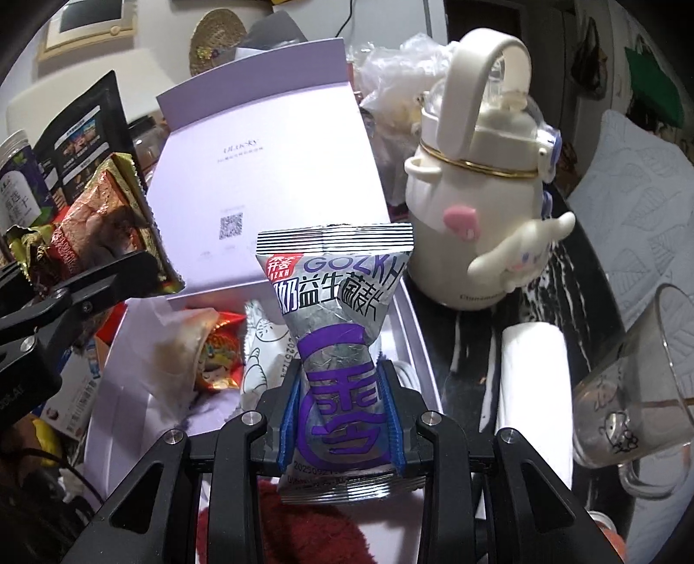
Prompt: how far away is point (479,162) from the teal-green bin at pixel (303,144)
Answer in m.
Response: Not visible.

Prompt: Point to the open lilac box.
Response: (416,329)

